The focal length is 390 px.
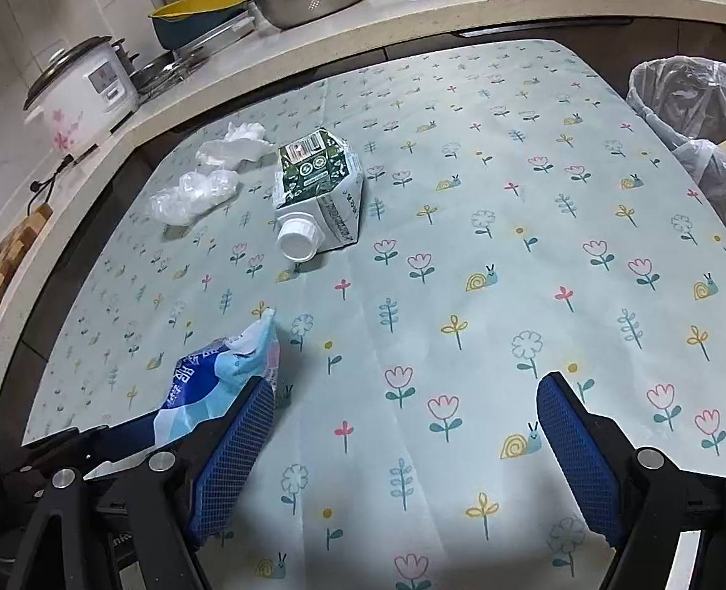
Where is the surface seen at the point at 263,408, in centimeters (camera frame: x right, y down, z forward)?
(-3.1, 3.4, 11.2)

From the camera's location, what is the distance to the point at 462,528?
14.2 cm

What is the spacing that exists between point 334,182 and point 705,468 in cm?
29.7

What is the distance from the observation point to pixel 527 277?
20.5 centimetres

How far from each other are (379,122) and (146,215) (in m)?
0.343

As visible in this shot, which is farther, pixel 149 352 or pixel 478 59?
pixel 478 59

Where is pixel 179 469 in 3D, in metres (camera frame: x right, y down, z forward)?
(-0.042, 0.039, 0.074)

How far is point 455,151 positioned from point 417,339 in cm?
17.6

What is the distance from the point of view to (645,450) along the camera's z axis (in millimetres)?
66

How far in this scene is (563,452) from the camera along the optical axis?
88mm

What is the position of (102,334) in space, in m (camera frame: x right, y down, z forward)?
(-0.274, 0.043, 0.338)

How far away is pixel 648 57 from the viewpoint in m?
0.414

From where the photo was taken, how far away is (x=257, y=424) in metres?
0.107

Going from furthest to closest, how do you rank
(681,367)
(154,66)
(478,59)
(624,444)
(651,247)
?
1. (154,66)
2. (478,59)
3. (651,247)
4. (681,367)
5. (624,444)

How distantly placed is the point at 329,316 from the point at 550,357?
0.432ft

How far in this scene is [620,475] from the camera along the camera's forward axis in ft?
0.206

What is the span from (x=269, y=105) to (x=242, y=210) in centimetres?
28.2

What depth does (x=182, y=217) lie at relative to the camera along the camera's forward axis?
1.205 ft

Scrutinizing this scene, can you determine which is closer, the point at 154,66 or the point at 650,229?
the point at 650,229

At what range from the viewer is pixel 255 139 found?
0.403m

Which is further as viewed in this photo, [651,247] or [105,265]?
[105,265]

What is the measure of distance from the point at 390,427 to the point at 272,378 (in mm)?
65

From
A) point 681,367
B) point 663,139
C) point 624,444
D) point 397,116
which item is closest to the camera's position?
point 624,444
